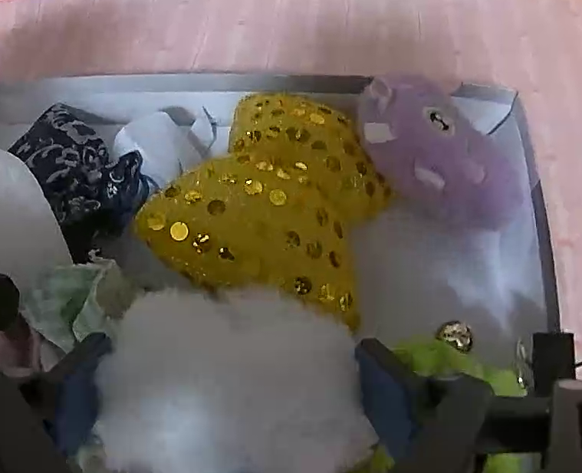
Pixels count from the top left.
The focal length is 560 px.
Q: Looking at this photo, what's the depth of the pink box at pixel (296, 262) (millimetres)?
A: no pink box in this image
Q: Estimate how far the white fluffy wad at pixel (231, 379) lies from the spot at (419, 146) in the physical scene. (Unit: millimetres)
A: 117
